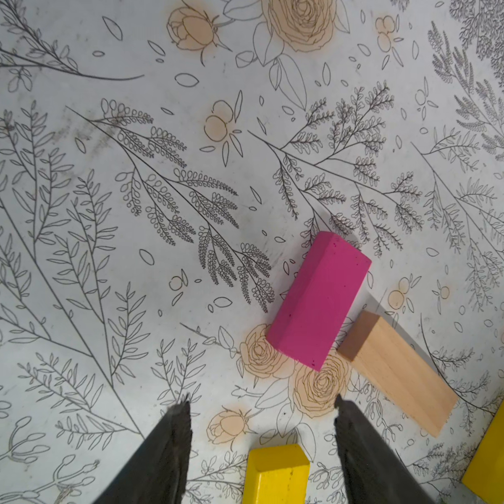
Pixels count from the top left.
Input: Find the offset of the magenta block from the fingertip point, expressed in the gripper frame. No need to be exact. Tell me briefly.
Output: Looks like 0.03 metres right, 0.00 metres up and 0.05 metres forward.
